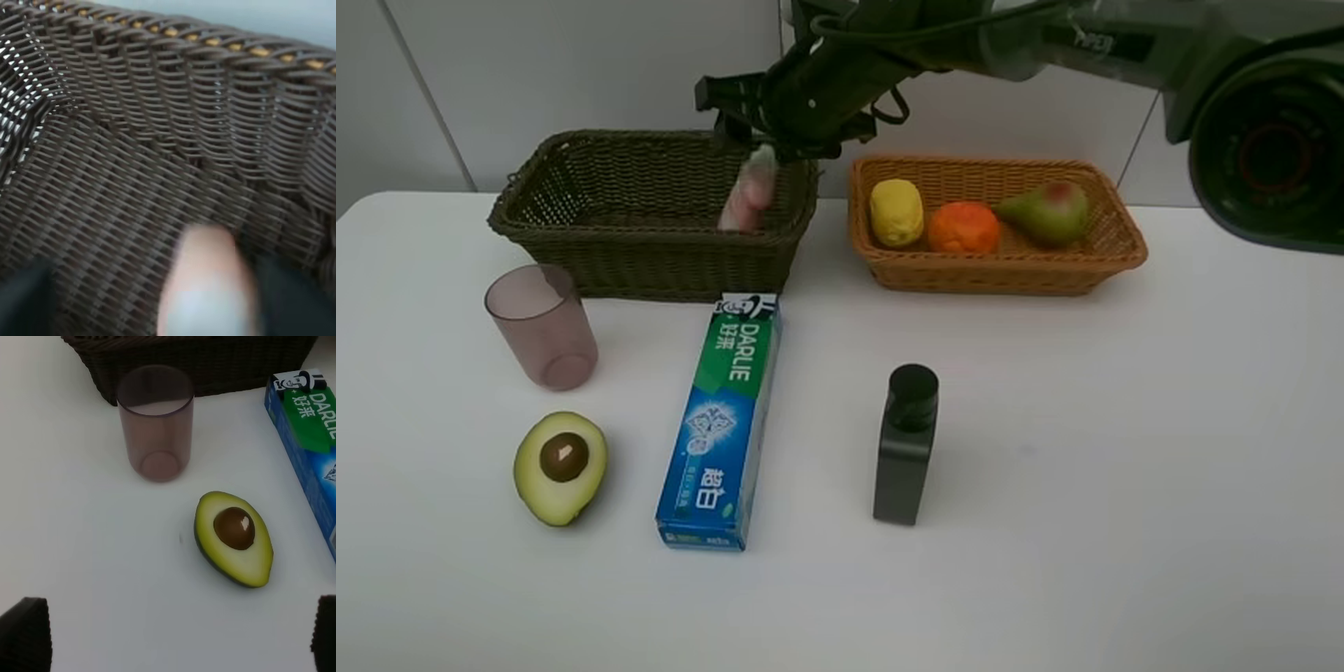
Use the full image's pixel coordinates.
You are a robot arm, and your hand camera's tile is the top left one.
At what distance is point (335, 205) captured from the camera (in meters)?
0.23

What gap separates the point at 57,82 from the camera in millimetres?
300

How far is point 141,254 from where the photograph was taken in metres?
0.26

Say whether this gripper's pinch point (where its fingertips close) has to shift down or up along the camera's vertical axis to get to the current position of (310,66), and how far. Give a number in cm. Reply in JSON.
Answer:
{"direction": "up", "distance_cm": 7.1}

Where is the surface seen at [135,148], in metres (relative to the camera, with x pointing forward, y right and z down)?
(0.289, -0.022, -0.013)

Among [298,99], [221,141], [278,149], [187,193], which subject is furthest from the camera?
[187,193]

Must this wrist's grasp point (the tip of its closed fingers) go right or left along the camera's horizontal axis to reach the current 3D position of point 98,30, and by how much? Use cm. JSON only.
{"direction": "left", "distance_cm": 3.5}

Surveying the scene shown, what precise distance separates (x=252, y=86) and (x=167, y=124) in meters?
0.08

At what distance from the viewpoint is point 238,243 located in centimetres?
24.8

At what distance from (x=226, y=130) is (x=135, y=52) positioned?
0.06 metres

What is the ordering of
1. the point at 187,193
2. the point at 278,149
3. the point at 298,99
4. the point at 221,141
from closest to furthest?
the point at 298,99 < the point at 278,149 < the point at 221,141 < the point at 187,193

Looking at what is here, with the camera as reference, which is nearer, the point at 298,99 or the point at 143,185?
the point at 298,99

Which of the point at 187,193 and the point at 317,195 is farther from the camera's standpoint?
the point at 187,193

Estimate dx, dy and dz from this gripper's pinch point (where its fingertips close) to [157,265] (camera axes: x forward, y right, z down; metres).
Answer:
(0.136, -0.005, 0.028)

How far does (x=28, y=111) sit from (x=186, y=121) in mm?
136

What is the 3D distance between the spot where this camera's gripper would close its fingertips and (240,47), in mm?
109

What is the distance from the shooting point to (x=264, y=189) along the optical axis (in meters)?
0.25

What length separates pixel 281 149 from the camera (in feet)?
0.71

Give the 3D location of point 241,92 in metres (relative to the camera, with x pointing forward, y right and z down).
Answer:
(0.199, 0.034, -0.035)

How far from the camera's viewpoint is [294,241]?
0.785ft

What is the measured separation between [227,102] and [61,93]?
15.0 cm

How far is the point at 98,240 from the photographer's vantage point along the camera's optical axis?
275 mm

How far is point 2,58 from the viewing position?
0.935 ft

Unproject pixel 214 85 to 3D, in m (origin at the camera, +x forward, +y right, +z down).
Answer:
(0.205, 0.022, -0.040)

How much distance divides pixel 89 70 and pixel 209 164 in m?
0.10

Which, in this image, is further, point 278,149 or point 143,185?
point 143,185

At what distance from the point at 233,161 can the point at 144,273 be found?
8.6 cm
